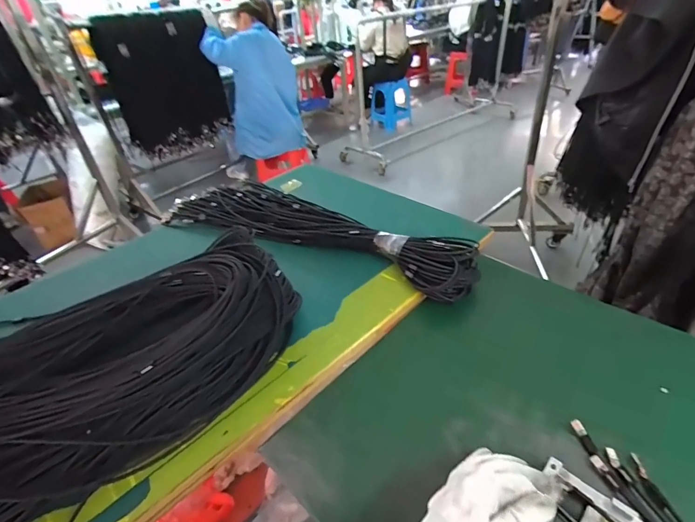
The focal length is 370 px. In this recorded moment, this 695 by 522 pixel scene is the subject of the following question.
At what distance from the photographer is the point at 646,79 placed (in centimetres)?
76.9

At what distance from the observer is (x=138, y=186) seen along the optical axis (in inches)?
92.59

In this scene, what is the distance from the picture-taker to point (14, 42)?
5.165 ft

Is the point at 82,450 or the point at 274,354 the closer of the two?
the point at 82,450

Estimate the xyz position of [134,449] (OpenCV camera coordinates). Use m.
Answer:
(-0.241, 0.213, 0.421)

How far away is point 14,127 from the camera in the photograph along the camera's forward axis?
1472 millimetres

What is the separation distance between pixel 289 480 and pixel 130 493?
17.1 centimetres

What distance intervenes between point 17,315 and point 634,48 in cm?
132.7

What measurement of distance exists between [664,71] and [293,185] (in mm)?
820

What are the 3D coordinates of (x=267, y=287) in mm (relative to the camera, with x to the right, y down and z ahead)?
(-113, 38, 527)

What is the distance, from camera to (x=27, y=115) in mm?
1555

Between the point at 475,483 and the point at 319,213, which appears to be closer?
the point at 475,483

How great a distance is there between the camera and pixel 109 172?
2.022 meters

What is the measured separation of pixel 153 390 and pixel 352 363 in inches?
9.89

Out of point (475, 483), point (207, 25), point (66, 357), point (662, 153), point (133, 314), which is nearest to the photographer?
point (475, 483)

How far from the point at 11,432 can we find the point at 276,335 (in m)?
0.299

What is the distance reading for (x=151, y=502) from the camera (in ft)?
1.306

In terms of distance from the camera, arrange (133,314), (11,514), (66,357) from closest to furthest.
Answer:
(11,514), (66,357), (133,314)

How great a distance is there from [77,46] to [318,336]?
96.05 inches

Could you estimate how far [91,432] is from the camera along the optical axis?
1.340ft

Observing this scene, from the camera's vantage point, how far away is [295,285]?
603mm

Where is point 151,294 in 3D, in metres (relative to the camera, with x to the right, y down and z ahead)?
(-0.287, 0.049, 0.544)
